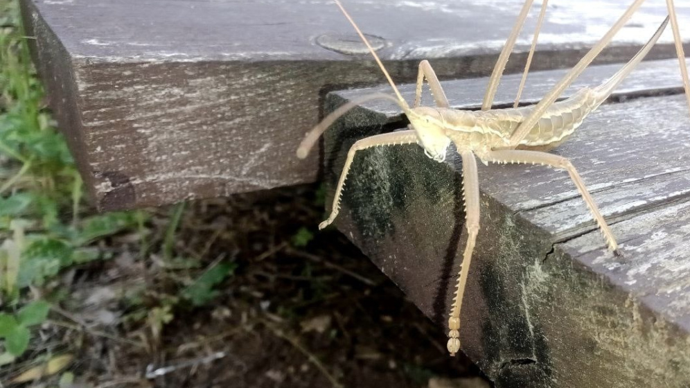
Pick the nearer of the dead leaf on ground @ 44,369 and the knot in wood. Pretty sure it's the knot in wood.
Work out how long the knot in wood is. Roughly 27 mm.
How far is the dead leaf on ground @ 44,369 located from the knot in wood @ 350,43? Somewhere around 195 mm.
